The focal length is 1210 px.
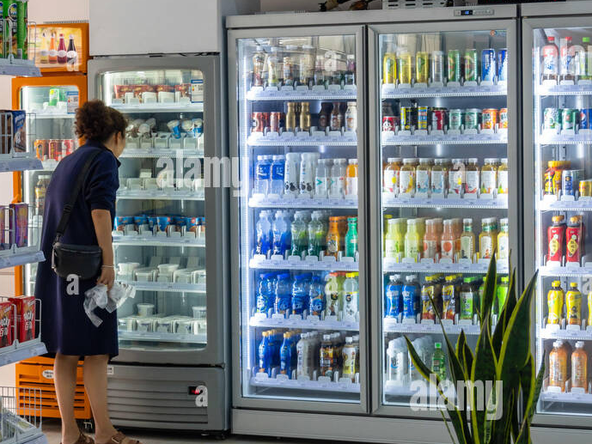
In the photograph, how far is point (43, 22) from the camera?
297 inches

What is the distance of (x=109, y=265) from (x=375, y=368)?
156 cm

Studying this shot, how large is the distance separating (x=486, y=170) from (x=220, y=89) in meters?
1.52

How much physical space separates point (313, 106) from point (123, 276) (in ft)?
4.87

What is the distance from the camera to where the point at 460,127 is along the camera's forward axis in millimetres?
6545

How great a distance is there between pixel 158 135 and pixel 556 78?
7.30 feet

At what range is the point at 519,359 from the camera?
4.14 m

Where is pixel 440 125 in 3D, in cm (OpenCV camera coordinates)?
(77, -52, 658)

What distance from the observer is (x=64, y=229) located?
6.13 m

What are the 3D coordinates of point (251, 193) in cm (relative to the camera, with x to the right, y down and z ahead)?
(-26, -16, 690)

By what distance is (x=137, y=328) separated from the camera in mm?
7036

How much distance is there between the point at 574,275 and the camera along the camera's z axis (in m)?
6.42

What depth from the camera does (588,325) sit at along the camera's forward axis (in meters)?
6.52

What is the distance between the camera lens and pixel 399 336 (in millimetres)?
6854

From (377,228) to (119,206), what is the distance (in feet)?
5.39

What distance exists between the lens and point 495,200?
21.4ft

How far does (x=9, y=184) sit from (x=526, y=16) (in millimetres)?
3515

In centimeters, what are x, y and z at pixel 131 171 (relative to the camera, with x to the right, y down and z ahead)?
(-98, -30, 715)
